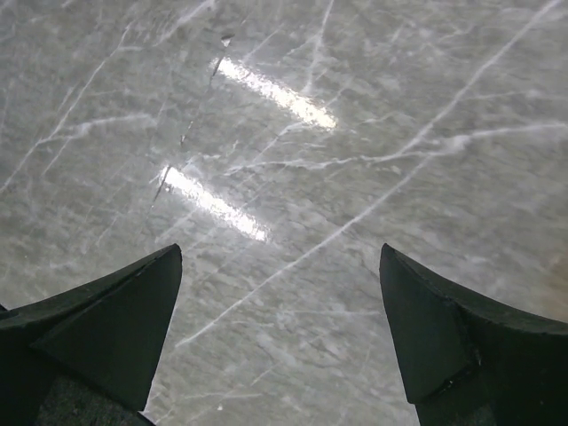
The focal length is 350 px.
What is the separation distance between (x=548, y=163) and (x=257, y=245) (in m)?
0.264

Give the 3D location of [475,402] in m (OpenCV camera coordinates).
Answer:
(0.039, 0.040, 0.072)

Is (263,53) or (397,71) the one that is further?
(263,53)

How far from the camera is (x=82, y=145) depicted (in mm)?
386

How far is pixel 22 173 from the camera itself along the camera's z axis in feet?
1.347

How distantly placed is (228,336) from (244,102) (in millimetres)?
242

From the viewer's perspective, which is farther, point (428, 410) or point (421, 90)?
point (421, 90)

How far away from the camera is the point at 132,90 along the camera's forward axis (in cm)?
36.4

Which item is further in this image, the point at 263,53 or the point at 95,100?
the point at 95,100

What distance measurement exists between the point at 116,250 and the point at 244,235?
0.156 m

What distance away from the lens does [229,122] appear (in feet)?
1.124

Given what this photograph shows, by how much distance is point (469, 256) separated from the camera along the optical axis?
30.4 centimetres

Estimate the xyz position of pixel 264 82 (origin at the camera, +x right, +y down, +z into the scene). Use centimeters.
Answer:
(-2.6, -12.2, 33.0)

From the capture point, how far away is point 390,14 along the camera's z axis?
0.298 m

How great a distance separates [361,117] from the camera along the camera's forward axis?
313 mm

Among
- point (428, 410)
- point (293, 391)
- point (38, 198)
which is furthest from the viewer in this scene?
point (38, 198)

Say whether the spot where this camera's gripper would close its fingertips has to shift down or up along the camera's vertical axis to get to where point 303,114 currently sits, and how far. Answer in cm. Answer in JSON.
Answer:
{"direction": "up", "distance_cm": 10.8}

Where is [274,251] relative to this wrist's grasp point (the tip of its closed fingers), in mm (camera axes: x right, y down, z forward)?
(-11, 22, 197)

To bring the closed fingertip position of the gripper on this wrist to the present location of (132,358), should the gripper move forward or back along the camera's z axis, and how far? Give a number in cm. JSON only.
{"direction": "back", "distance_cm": 4.4}

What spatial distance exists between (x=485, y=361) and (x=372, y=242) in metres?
0.258

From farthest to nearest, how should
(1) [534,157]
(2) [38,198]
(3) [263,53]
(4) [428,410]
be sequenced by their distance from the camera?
(2) [38,198] → (3) [263,53] → (1) [534,157] → (4) [428,410]

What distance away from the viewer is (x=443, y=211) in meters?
0.305

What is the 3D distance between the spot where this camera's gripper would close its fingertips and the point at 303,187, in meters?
0.189

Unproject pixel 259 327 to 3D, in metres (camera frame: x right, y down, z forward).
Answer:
(-0.032, 0.120, 0.359)

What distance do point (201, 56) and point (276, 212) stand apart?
171 mm

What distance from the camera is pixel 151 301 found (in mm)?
119

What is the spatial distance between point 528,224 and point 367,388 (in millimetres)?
211
